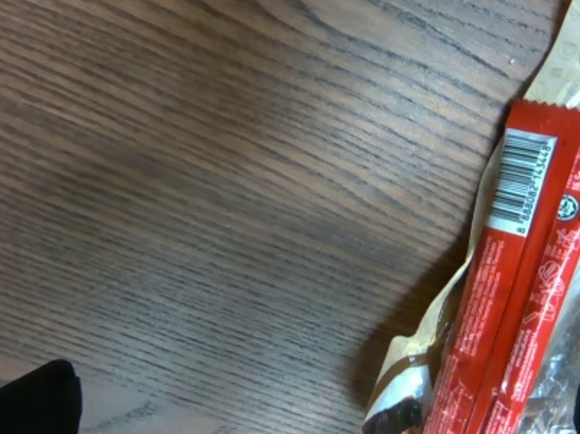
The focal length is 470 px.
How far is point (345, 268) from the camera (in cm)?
16.9
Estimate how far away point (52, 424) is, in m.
0.082
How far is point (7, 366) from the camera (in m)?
0.171
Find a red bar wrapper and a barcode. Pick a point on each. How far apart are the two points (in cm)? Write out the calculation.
Red bar wrapper: pixel (561, 142), depth ≈ 14.4 cm
Barcode: pixel (527, 147), depth ≈ 14.8 cm
Difference across the image ≈ 0.9 cm
Depth difference = 14.8 - 14.4 = 0.4 cm
Total distance = sqrt(difference across the image^2 + depth difference^2) = sqrt(0.9^2 + 0.4^2) = 1.0 cm
